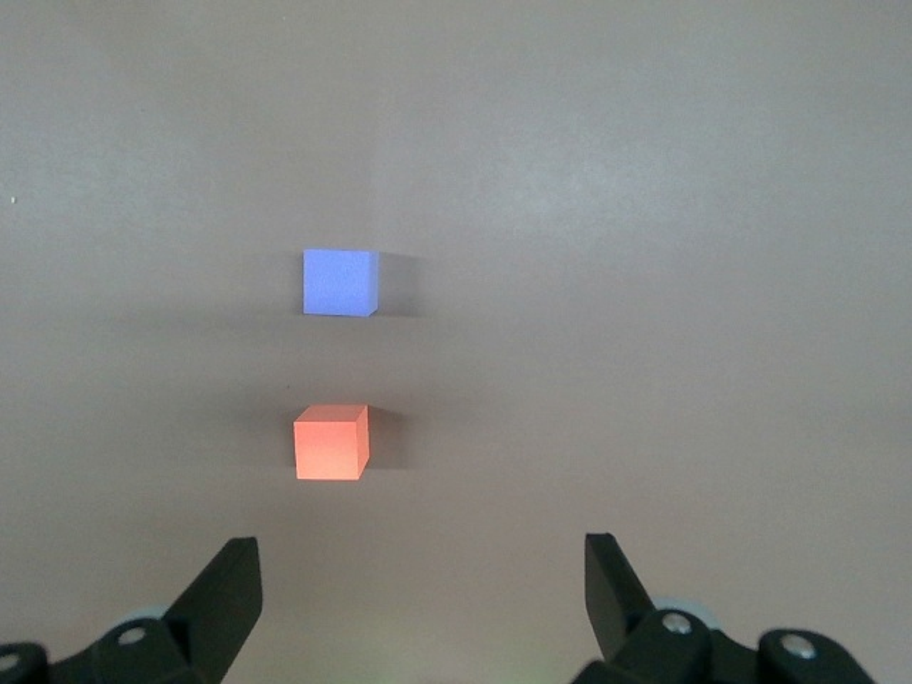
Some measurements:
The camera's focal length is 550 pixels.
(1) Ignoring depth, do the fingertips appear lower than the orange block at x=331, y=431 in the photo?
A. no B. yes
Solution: B. yes
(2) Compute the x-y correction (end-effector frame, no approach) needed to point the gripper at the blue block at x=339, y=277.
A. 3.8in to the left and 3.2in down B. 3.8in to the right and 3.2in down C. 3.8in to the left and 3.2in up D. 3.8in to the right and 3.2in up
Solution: C. 3.8in to the left and 3.2in up
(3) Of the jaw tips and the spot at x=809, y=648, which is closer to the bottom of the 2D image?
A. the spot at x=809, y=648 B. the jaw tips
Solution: A. the spot at x=809, y=648
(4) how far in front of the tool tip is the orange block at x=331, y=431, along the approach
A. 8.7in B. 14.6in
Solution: B. 14.6in
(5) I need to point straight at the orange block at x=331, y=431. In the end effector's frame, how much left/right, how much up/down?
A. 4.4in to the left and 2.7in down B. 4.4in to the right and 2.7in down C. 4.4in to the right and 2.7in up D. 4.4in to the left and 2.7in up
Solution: A. 4.4in to the left and 2.7in down
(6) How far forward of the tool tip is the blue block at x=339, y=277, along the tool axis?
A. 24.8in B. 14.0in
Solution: B. 14.0in
